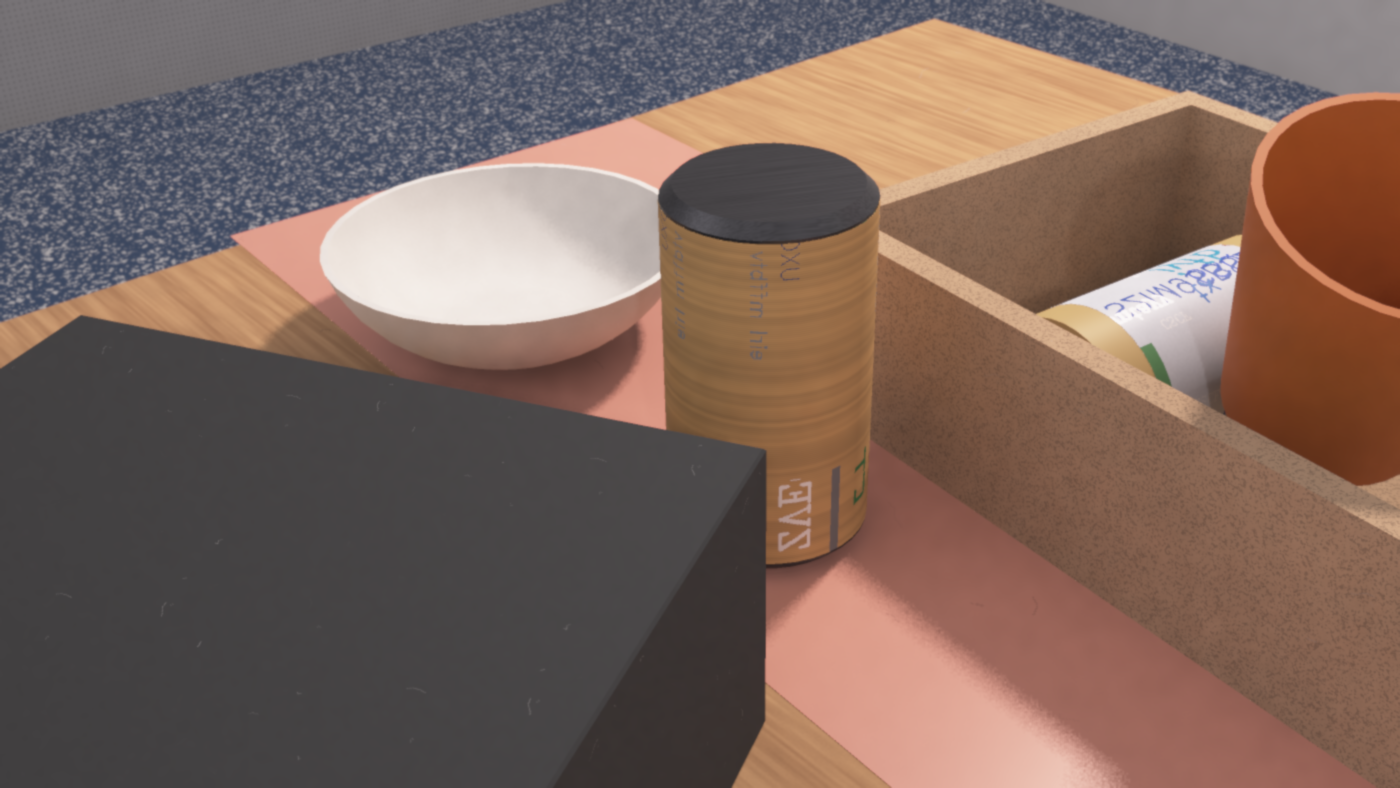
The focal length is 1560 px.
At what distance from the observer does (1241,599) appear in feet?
1.430

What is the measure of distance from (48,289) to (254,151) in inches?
23.36

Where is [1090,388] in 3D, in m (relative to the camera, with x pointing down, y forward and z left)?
(-0.002, 0.460, -0.115)

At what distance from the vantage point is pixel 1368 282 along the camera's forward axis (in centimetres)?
49.5

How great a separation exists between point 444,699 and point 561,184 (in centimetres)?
39.4

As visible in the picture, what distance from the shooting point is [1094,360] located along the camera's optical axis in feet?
1.516

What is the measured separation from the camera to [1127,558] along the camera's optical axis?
0.470m

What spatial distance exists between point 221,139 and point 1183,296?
2787 millimetres

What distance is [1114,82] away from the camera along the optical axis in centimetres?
87.0

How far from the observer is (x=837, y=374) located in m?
0.467

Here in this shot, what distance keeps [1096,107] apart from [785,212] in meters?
0.450

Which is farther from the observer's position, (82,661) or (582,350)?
(582,350)

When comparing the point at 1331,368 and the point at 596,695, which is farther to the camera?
the point at 1331,368

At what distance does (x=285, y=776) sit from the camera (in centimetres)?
29.9

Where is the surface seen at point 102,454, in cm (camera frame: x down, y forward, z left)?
(1.5, 39.6, 15.1)

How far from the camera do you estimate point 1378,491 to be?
526 millimetres

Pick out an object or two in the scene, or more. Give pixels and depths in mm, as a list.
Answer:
- can (776, 327): 451 mm

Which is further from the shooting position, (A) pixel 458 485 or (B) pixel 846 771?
(B) pixel 846 771
